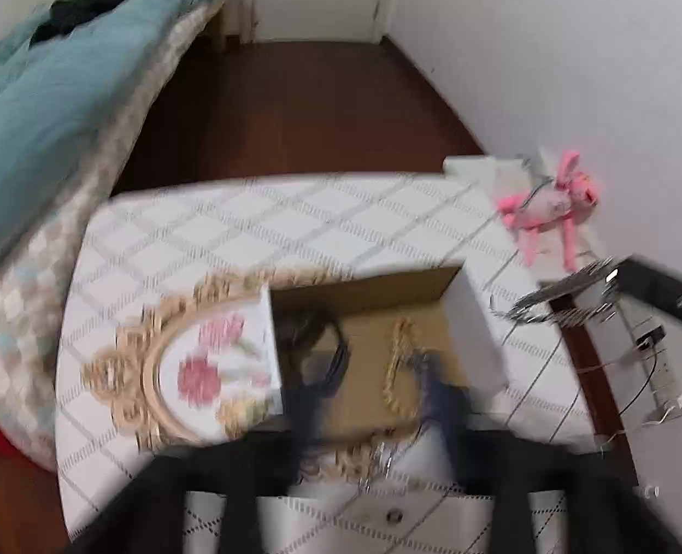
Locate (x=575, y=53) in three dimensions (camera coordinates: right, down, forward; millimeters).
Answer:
(621, -616, 590)

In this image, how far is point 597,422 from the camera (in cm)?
67.6

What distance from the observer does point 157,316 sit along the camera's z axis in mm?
299

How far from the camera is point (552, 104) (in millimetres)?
736

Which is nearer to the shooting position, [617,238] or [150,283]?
[150,283]

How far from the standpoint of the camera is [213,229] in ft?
1.184

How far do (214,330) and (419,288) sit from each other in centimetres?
19.8

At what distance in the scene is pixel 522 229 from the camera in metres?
0.788

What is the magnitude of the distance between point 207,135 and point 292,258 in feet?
3.421

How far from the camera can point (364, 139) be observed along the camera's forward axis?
1.205 meters

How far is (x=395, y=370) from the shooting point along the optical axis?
295 mm

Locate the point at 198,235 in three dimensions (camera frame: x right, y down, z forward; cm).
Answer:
(-16.3, -4.6, 35.4)

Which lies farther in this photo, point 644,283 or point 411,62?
point 411,62

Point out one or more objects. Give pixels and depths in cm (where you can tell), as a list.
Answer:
- box (474, 332): 27.6 cm
- black band (324, 343)
- gold bead bracelet (397, 360)

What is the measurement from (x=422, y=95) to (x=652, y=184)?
4.125 ft

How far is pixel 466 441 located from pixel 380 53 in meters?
2.245

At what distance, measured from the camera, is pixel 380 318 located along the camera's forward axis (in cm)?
32.3

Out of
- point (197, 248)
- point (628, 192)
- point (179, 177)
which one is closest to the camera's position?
point (197, 248)
